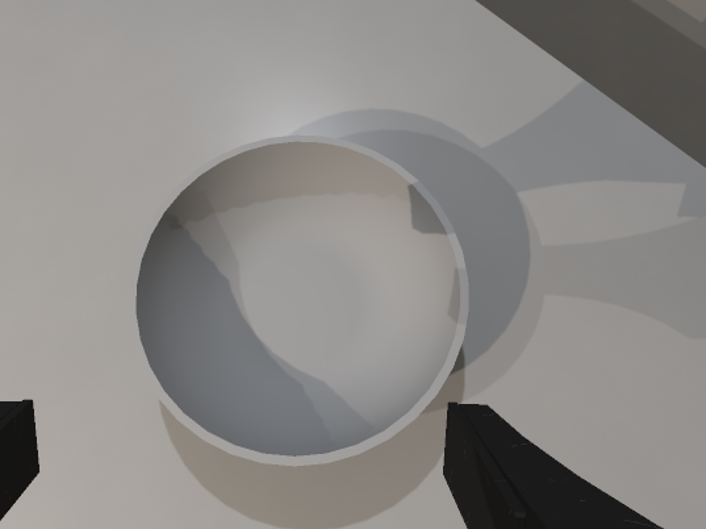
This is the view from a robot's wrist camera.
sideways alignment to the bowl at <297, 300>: 1.0 centimeters right
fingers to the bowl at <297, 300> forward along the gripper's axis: 12.3 centimeters
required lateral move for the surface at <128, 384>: Left
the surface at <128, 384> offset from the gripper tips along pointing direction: 11.4 centimeters
